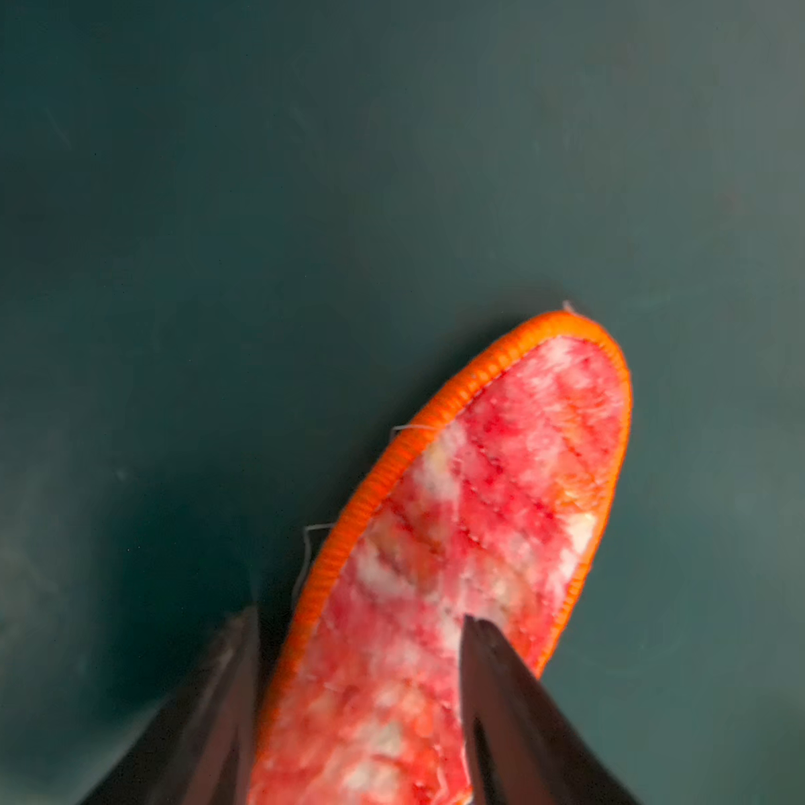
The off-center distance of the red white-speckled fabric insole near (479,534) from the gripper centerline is 2.7 cm right.
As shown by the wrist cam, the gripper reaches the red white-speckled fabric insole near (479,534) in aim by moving up.
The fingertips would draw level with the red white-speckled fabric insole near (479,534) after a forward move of 1.8 cm.
